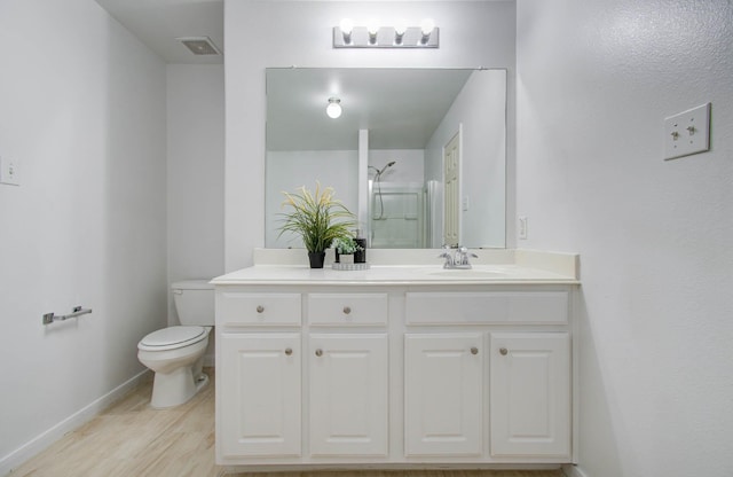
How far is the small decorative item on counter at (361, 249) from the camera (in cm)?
180.8
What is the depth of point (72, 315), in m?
1.732
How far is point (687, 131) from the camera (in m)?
0.897
